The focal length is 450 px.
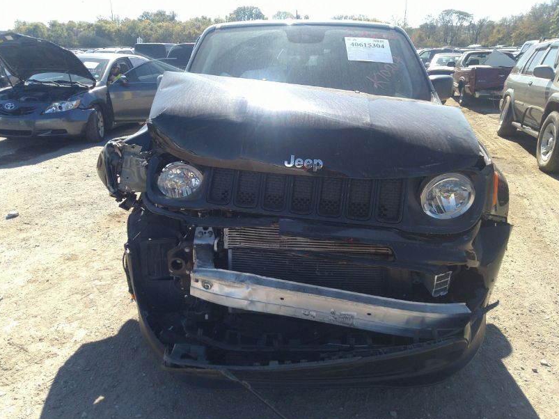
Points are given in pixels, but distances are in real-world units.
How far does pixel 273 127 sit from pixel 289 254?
629 mm

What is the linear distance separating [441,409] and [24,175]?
22.4 ft

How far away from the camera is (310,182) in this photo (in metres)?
2.23

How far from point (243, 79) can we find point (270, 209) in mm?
1164

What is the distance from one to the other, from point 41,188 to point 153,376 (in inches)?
178

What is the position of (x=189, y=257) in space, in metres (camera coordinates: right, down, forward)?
(-0.45, 0.24, 2.24)

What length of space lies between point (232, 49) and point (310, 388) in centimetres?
283

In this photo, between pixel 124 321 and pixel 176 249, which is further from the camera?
pixel 124 321

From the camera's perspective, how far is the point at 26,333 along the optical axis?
312 centimetres

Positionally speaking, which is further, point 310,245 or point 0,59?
point 0,59

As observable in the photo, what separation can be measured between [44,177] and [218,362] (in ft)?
19.1

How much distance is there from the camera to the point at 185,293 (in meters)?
2.42

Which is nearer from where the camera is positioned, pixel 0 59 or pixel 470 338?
pixel 470 338

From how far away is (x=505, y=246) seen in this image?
2364 millimetres

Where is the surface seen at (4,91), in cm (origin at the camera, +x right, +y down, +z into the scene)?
(-544, -234, 895)

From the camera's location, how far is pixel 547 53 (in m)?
8.15

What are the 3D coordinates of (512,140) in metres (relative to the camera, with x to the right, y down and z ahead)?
(5.04, -1.50, 9.75)

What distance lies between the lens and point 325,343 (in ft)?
7.28

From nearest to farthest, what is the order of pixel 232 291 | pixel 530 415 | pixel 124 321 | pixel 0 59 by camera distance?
pixel 232 291
pixel 530 415
pixel 124 321
pixel 0 59

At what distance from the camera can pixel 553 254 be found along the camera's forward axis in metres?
4.45

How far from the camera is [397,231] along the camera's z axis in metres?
2.16

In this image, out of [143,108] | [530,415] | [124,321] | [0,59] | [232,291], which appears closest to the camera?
[232,291]

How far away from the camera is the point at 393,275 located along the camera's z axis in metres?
2.30
